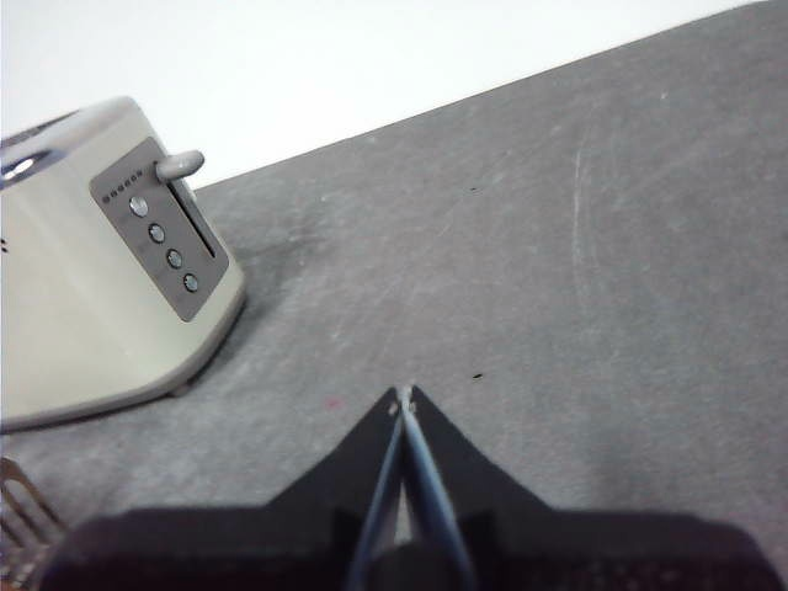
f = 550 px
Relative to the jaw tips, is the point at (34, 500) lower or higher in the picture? Lower.
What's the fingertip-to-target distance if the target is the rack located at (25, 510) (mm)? Around 339mm.
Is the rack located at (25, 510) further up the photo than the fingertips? No.
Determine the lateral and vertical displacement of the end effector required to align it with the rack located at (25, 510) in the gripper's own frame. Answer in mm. 235mm left, 178mm down.
